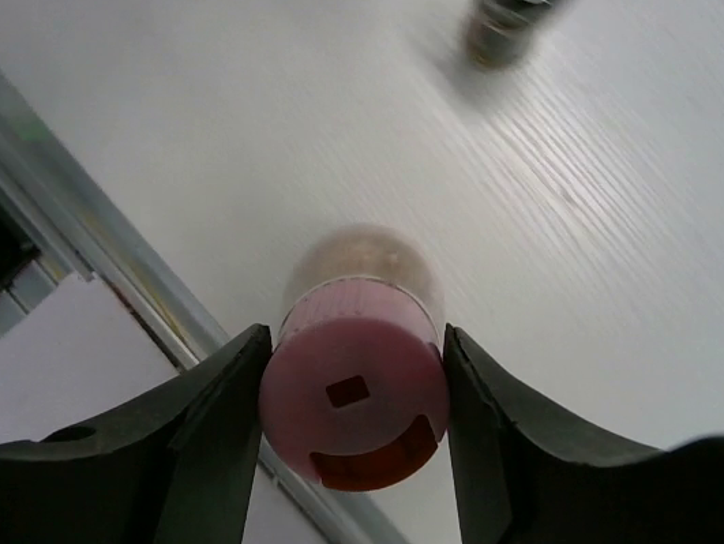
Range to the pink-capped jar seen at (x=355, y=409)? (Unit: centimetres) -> That's 12.9cm.
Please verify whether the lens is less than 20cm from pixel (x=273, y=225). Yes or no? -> no
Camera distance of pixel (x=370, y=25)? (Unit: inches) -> Approximately 11.8in.
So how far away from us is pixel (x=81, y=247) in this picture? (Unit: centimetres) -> It's roughly 34.4cm from the lens.
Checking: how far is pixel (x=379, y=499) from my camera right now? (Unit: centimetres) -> 33.6cm, roughly.
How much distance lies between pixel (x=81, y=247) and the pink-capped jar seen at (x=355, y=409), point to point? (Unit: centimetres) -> Straight line: 28.2cm.
